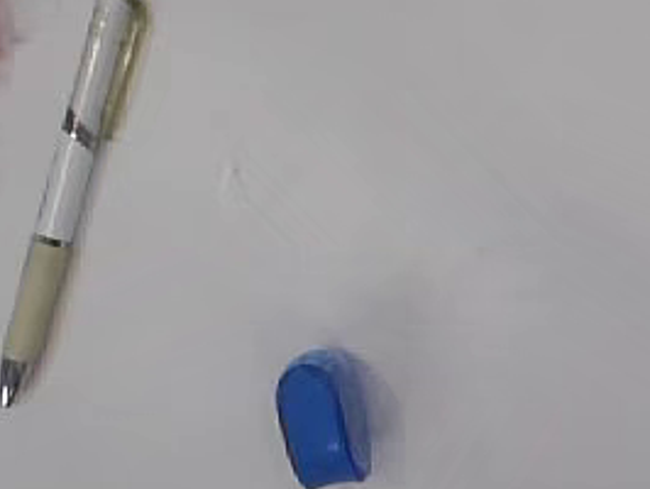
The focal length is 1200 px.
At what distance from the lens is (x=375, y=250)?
1.209 feet

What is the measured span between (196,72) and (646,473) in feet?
0.607

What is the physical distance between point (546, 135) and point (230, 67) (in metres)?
0.101

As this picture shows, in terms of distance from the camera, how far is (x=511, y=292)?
0.358 metres

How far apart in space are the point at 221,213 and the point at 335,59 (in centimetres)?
6.0

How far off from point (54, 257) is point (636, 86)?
186mm

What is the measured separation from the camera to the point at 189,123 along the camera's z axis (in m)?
0.383

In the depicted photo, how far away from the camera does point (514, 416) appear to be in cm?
35.6

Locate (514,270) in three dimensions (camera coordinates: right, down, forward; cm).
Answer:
(5.7, 0.8, 35.9)

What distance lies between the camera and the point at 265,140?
14.87 inches

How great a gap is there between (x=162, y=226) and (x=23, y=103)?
0.060 metres

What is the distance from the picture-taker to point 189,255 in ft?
1.252

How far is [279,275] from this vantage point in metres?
0.375

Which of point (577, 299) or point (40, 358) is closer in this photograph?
point (577, 299)

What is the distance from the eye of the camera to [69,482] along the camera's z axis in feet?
1.271

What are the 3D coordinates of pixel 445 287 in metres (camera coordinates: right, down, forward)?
(0.037, 0.013, 0.363)

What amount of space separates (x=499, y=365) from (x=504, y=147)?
66 millimetres

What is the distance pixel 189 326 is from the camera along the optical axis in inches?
14.99

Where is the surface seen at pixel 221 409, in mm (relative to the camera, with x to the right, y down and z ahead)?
(-33, 52, 377)

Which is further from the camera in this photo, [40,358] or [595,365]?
[40,358]
